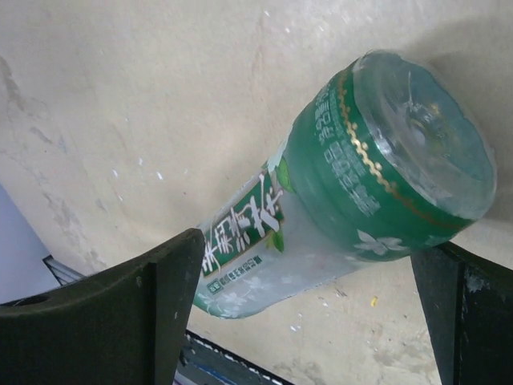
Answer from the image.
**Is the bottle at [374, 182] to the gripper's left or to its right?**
Hmm, right.

